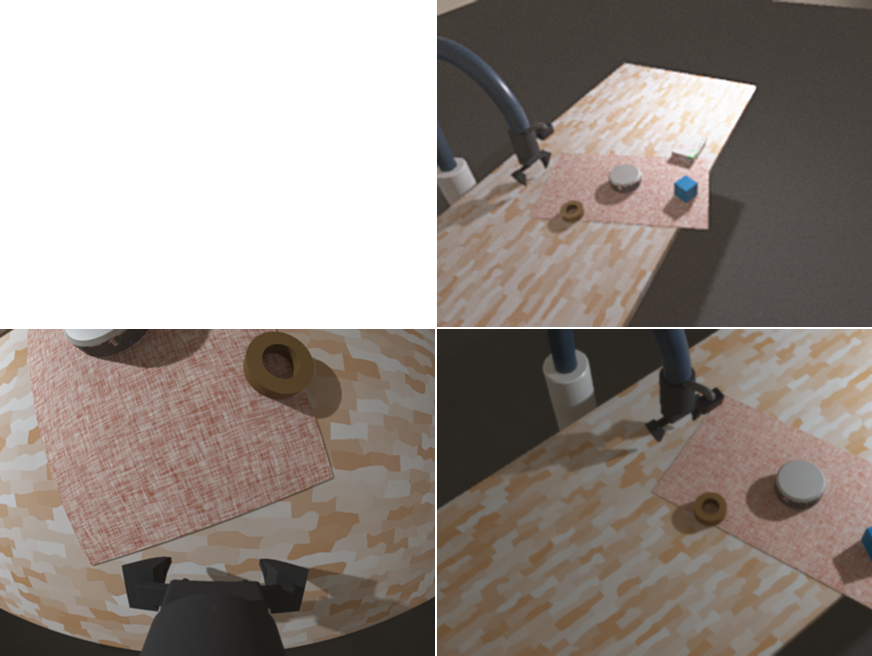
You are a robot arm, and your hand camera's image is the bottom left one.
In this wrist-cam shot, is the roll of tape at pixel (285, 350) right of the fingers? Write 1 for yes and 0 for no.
1
